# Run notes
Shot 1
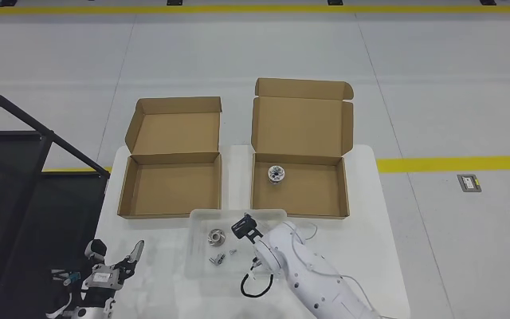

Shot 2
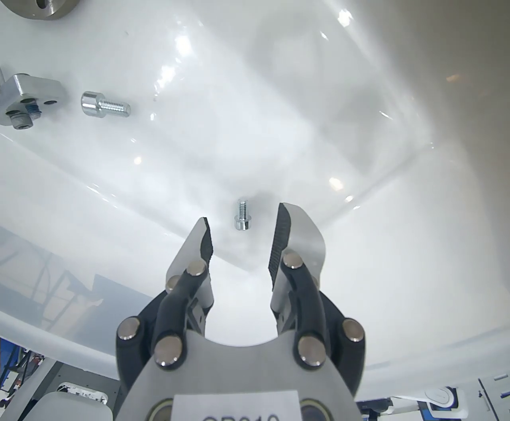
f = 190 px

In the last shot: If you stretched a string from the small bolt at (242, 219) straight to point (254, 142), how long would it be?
approximately 5.9 cm
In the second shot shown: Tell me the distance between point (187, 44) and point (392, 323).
approximately 35.1 cm
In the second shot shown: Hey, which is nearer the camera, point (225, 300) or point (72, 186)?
point (72, 186)
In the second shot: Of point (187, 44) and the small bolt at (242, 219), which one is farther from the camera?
the small bolt at (242, 219)
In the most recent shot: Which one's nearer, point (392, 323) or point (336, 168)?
point (336, 168)
